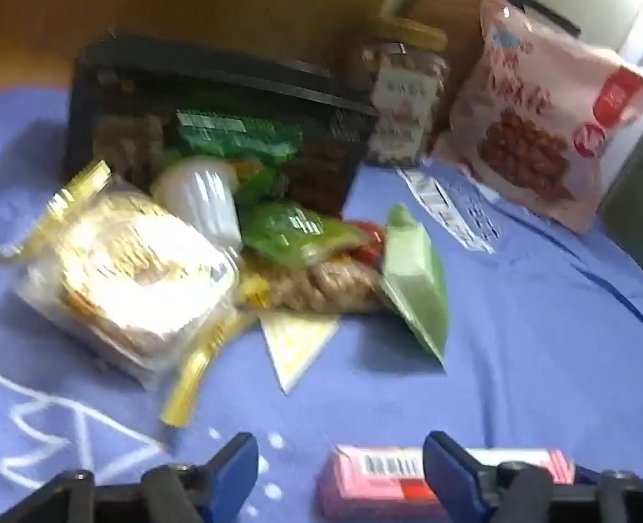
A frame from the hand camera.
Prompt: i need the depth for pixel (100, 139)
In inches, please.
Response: Roughly 10.1 in.

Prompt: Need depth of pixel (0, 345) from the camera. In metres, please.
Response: Estimated at 0.172 m.

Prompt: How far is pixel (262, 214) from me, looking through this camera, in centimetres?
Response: Close to 29.6 cm.

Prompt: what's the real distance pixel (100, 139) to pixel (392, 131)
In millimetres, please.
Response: Straight line: 292 mm.

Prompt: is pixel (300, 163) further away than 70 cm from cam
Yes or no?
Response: no

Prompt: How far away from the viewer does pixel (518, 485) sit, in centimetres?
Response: It's roughly 8.4 cm from the lens.

